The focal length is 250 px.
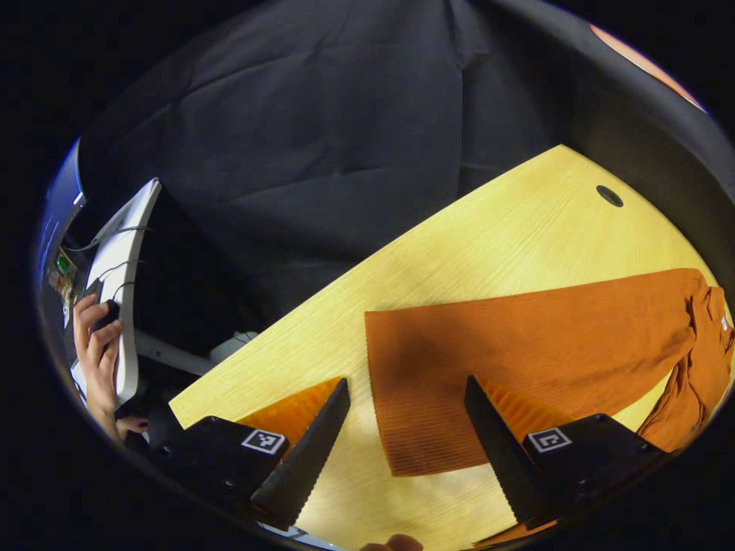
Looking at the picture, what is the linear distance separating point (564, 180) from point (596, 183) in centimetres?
7.8

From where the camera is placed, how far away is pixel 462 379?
12.4cm

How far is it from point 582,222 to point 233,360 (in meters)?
0.351

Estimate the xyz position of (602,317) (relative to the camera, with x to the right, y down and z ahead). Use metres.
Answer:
(0.175, 0.035, 0.119)

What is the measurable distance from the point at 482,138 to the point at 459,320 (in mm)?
458

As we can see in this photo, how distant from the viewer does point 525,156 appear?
0.369 m

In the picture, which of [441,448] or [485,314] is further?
[485,314]

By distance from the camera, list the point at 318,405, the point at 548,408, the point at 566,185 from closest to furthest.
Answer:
the point at 548,408 → the point at 318,405 → the point at 566,185

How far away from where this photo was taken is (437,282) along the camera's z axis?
0.164 metres

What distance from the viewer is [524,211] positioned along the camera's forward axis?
19.2 centimetres

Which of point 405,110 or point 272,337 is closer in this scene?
point 272,337

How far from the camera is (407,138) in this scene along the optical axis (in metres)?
0.400

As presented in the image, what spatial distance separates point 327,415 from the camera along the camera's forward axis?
0.327 ft

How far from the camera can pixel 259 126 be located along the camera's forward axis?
35.2cm

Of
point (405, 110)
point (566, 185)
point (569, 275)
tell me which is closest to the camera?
point (569, 275)

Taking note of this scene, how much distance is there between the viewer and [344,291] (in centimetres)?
17.2

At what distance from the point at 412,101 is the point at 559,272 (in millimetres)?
402

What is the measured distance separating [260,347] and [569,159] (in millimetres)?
496

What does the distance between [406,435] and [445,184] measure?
0.524 m

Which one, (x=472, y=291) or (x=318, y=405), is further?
(x=472, y=291)

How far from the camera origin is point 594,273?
0.143 metres

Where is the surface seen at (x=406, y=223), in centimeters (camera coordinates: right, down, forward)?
(9.8, -15.1, 61.0)

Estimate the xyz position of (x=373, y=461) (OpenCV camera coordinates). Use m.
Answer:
(-0.004, 0.123, 0.105)
